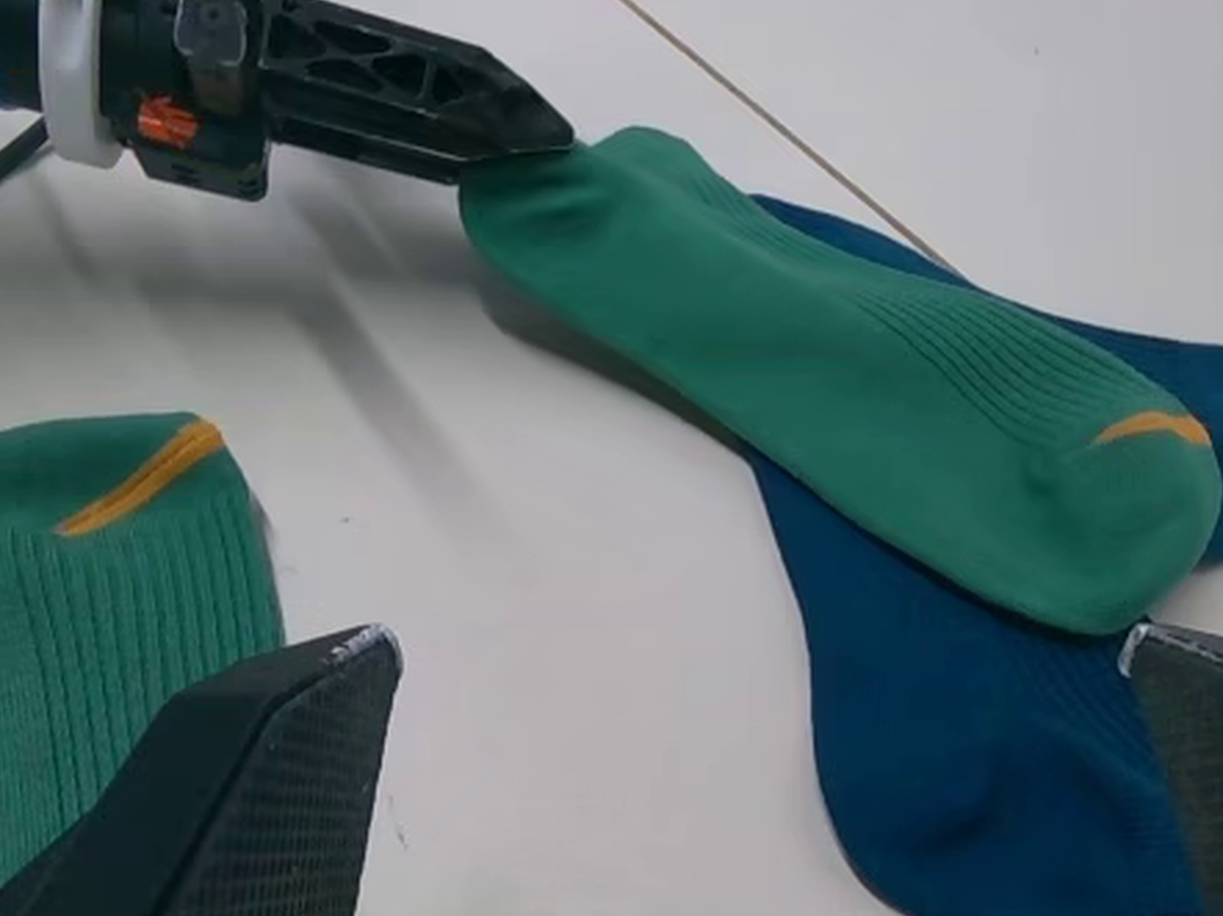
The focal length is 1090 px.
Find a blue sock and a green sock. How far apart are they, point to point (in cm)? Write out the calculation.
Blue sock: pixel (986, 756), depth ≈ 21.4 cm
Green sock: pixel (997, 446), depth ≈ 26.2 cm
Offset across the image ≈ 6.8 cm
Depth offset = 26.2 - 21.4 = 4.8 cm
Distance = √(offset across the image² + depth offset²) = √(6.8² + 4.8²) = 8.3 cm
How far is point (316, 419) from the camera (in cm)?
26.8
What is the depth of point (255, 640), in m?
0.214
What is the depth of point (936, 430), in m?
0.263
